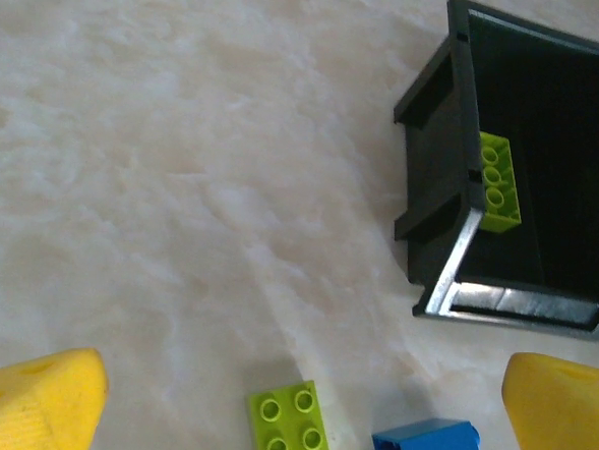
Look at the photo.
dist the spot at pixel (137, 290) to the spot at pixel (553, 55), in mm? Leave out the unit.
292

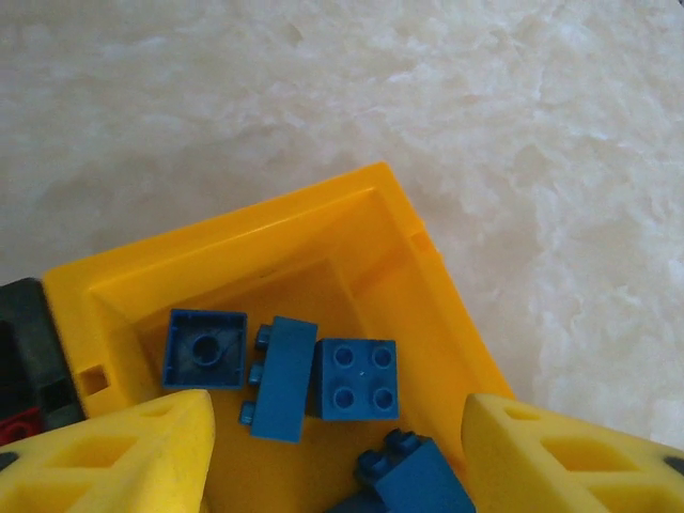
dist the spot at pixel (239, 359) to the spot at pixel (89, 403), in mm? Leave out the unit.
71

